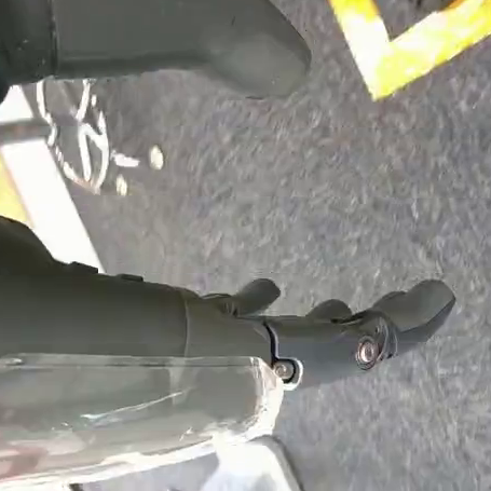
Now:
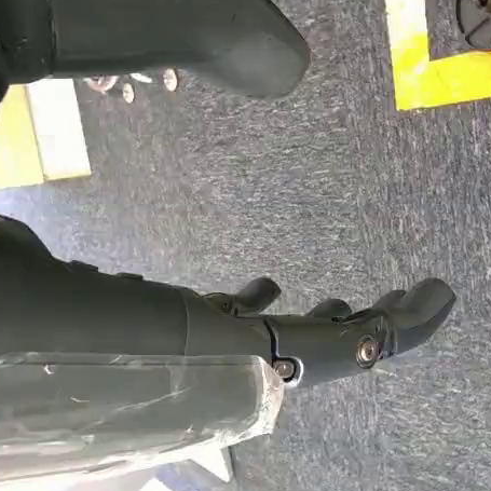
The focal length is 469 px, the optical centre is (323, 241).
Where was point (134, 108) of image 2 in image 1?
[130, 198]
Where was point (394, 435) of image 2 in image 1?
[479, 437]
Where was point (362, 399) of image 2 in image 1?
[434, 410]
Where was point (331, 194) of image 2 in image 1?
[338, 206]
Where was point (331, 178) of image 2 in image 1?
[333, 190]
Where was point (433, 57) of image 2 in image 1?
[392, 37]
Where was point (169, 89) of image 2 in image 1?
[157, 167]
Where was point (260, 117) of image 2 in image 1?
[247, 159]
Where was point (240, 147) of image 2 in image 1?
[237, 196]
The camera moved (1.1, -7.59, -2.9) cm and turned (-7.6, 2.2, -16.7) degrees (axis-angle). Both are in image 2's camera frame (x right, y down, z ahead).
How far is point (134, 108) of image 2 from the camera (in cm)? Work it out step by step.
Match in image 1: (130, 198)
Lens distortion: small
With the camera's turn undone = (130, 198) rotated by (7.6, -2.2, 16.7) degrees = (134, 74)
Disparity in y = 74 − 108 = -34 px
Pixels from centre = 74 − 241 = -167 px
Depth = (focal length × move down − pixels from centre × move ahead) / disparity = (469 × (-7.59) − (-167) × (-2.9)) / (-34) = (-3559.71 − 484.3) / (-34) = -4044.01 / (-34) = 118.9 cm
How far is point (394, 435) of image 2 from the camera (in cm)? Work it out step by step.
Match in image 1: (479, 437)
Lens distortion: small
With the camera's turn undone = (479, 437) rotated by (7.6, -2.2, 16.7) degrees = (402, 398)
Disparity in y = 398 − 435 = -37 px
Pixels from centre = 398 − 241 = 157 px
Depth = (focal length × move down − pixels from centre × move ahead) / disparity = (469 × (-7.59) − 157 × (-2.9)) / (-37) = (-3559.71 − (-455.3)) / (-37) = -3104.41 / (-37) = 83.9 cm
